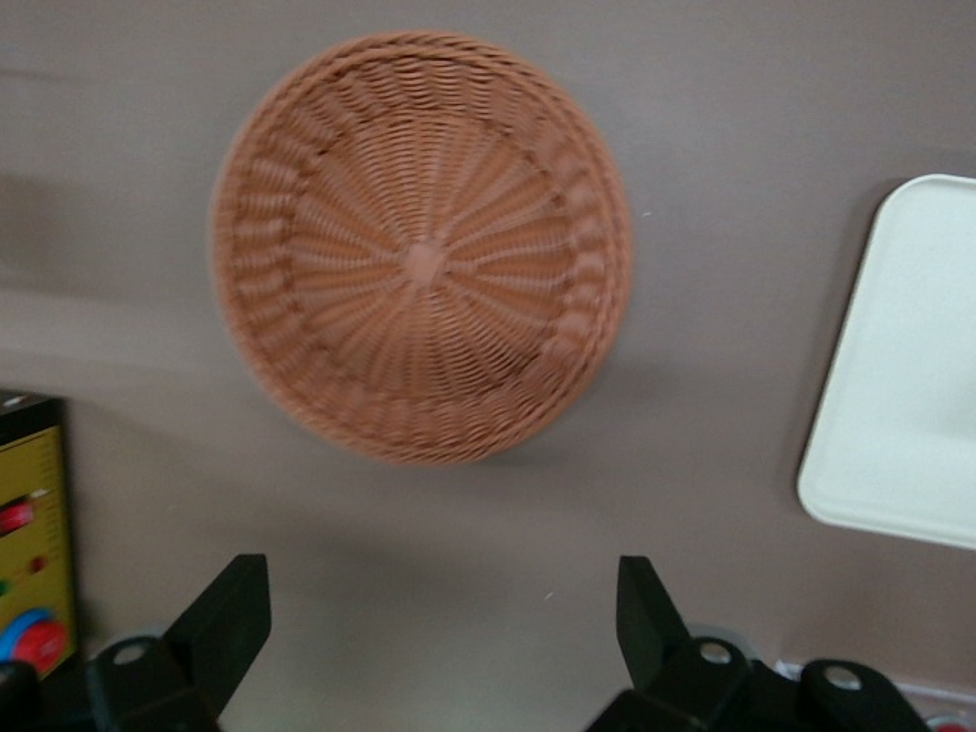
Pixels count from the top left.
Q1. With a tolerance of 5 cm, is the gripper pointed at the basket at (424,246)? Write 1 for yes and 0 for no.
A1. 0

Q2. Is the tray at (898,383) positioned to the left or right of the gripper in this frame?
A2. Right, no doubt.

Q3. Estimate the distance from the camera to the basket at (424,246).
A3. Close to 44.5 cm.

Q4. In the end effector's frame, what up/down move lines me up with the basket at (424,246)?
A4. Shift 10.0 cm up.

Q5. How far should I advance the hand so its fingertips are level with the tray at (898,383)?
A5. The tray at (898,383) is 28.1 cm ahead.

